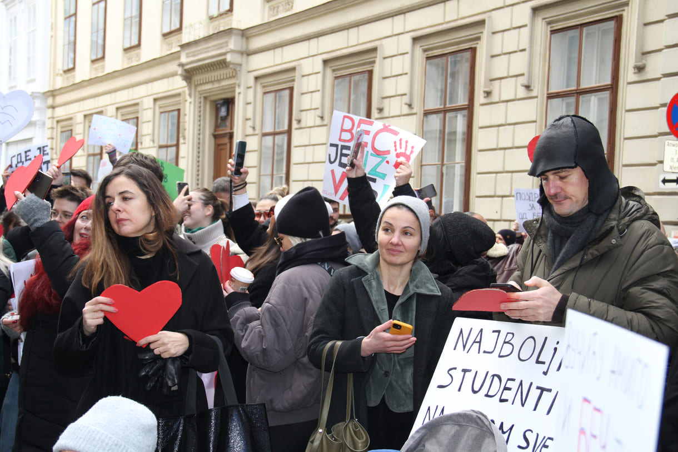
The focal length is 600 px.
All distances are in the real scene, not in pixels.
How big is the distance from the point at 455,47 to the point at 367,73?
1950 millimetres

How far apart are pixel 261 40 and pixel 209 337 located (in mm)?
11421

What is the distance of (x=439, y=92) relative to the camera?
9.77 meters

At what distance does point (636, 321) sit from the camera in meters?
2.02

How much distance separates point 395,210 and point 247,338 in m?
0.93

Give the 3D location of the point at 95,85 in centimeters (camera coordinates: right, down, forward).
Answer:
(-769, -443, 1909)

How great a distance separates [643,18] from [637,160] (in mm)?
1689

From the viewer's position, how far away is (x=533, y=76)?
27.3 feet

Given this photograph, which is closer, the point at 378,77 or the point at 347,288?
the point at 347,288

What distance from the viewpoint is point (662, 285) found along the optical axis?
207cm

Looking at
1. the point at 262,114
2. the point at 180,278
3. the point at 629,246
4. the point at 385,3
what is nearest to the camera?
the point at 629,246

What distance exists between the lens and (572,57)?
813cm

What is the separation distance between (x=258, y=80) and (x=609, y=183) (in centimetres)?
1172

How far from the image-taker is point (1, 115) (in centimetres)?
479

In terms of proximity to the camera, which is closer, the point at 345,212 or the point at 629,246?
the point at 629,246

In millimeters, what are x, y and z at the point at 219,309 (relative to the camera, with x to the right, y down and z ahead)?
(-528, 367, 2660)

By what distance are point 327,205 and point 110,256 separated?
162cm

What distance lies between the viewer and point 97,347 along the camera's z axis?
8.29 ft

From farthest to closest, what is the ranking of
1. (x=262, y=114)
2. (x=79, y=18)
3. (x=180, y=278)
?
(x=79, y=18) → (x=262, y=114) → (x=180, y=278)

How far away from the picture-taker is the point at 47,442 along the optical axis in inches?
122

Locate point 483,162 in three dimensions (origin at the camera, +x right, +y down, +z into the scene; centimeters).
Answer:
(214, -95, 895)

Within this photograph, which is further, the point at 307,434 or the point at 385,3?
the point at 385,3

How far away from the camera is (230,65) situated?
1341cm
